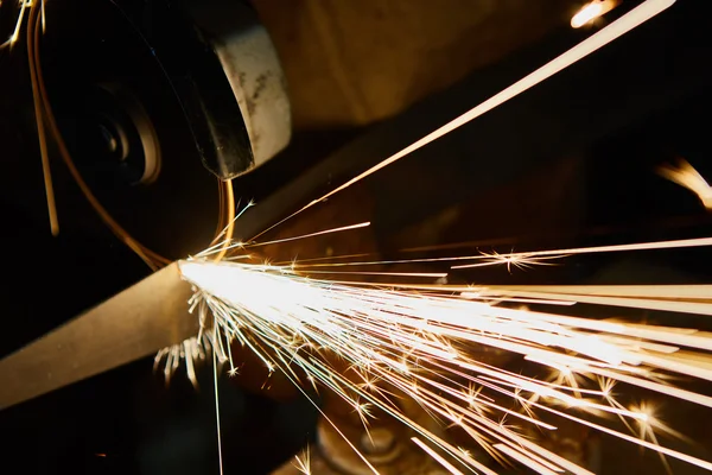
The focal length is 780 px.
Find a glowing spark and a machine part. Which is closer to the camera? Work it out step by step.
Glowing spark: pixel (311, 234), depth ~ 32.8 cm
Machine part: pixel (116, 139), depth ~ 29.8 cm
Compare the depths: 29.8 < 32.8
Closer: machine part
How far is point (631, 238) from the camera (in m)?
0.32
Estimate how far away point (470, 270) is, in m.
0.33
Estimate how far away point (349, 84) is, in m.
0.32
